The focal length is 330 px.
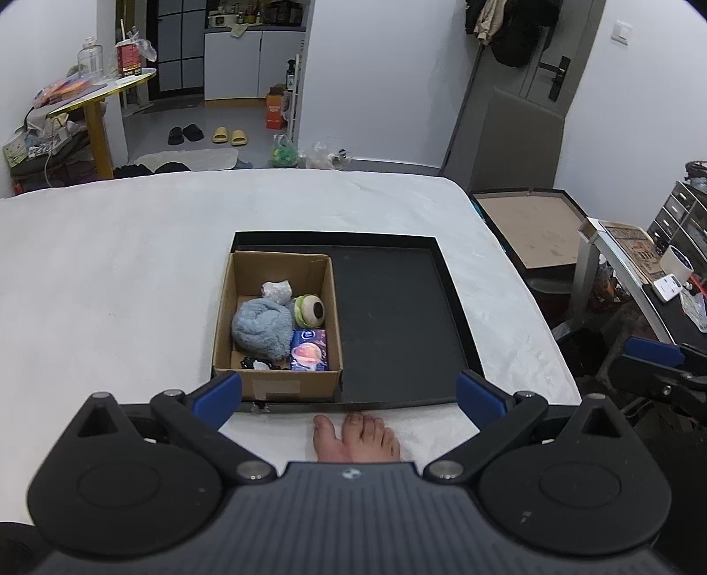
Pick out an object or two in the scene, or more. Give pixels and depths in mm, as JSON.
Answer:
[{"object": "blue printed pack", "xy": [309, 350], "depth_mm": 468}, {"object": "bed", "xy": [111, 274], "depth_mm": 547}]

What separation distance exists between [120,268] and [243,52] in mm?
2536

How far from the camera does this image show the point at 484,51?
1.338 m

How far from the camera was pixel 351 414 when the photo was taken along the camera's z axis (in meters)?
0.453

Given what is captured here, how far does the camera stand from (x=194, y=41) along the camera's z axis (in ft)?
7.300

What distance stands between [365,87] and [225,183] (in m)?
1.165

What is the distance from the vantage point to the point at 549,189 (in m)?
0.973

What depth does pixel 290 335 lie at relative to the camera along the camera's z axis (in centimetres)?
46.1

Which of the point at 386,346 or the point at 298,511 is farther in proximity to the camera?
the point at 386,346

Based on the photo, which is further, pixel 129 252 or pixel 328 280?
pixel 129 252

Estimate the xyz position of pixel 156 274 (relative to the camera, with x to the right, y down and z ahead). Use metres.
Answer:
(-0.380, -0.038, 0.570)

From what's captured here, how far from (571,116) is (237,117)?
233.5 cm

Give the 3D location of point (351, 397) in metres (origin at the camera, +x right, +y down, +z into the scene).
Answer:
(0.002, 0.152, 0.469)

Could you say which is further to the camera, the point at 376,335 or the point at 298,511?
the point at 376,335

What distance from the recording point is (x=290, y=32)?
2.052 meters

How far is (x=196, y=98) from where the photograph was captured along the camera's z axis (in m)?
2.570

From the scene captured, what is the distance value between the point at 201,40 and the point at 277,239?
309.2 cm

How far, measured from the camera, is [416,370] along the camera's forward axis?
51.8 cm
